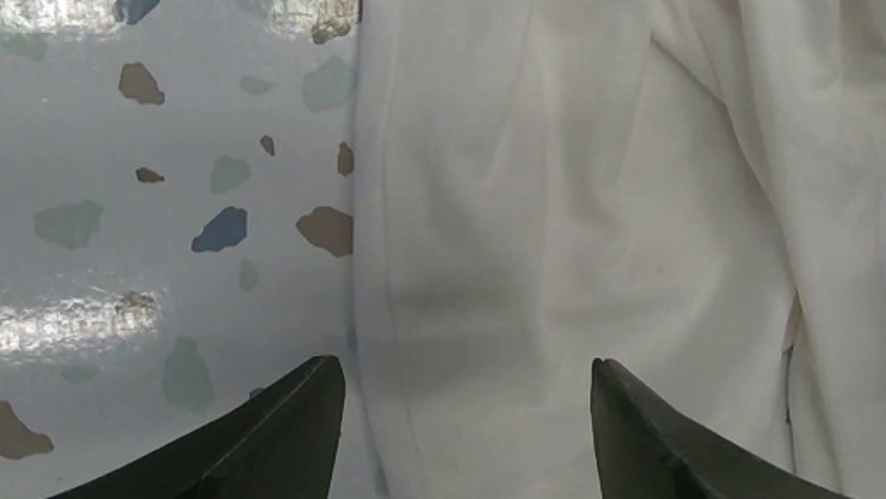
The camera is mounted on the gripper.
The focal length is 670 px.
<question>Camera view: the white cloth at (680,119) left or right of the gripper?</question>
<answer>Right</answer>
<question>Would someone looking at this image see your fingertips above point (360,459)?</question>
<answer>Yes</answer>
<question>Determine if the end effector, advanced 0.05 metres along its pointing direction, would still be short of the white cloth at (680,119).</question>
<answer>Yes</answer>
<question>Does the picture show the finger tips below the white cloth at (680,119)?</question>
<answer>Yes</answer>
